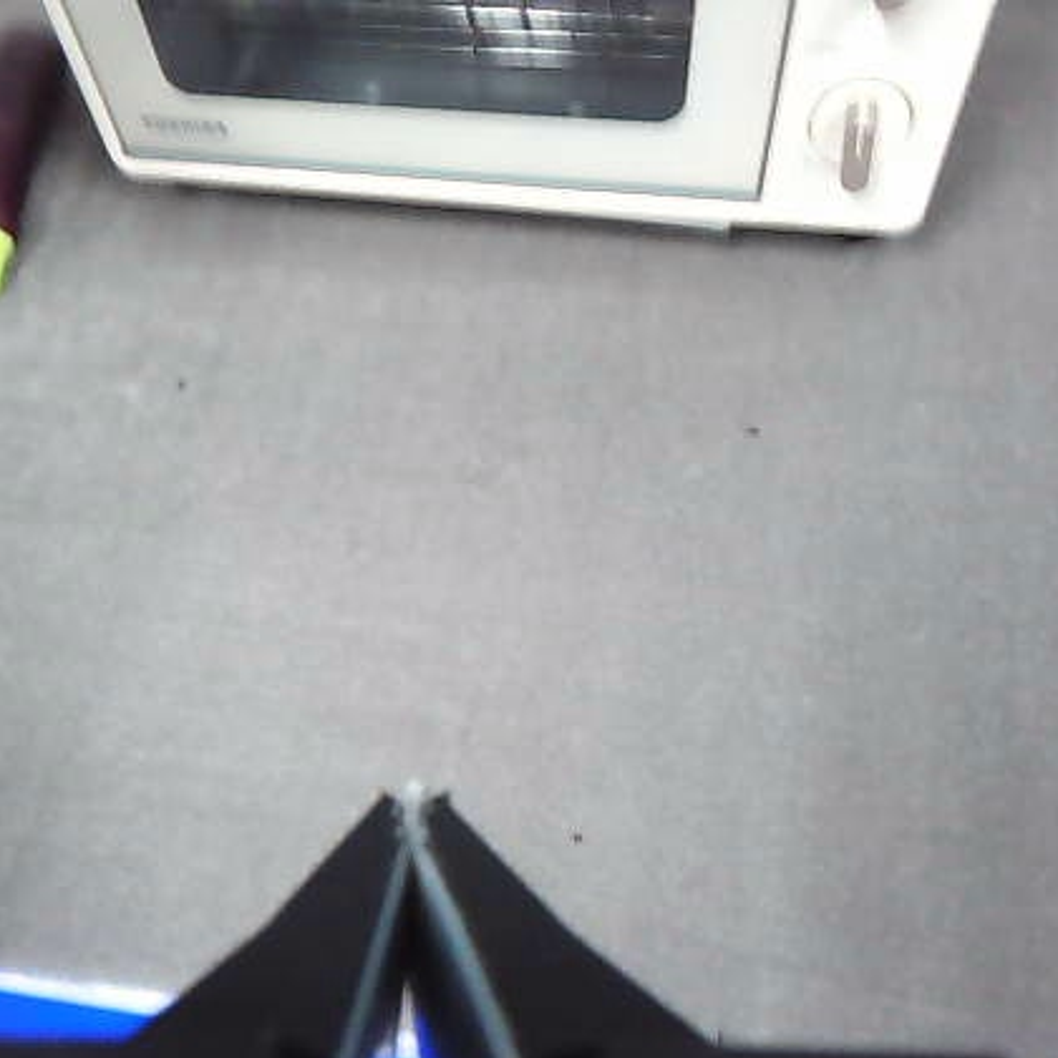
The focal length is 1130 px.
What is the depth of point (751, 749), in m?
0.399
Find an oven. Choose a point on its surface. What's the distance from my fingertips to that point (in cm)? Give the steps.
Where the fingertips would meet: at (419, 820), depth ≈ 13.4 cm
Oven: at (426, 157), depth ≈ 49.5 cm
Forward = object depth - fingertip depth = 49.5 - 13.4 = 36.1 cm
Right of the fingertips ≈ 0.3 cm
Down from the fingertips ≈ -21.9 cm
Distance = sqrt(forward^2 + right^2 + down^2) = sqrt(36.1^2 + 0.3^2 + (-21.9)^2) = 42.2 cm
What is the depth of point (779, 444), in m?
0.458
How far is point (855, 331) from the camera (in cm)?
48.1
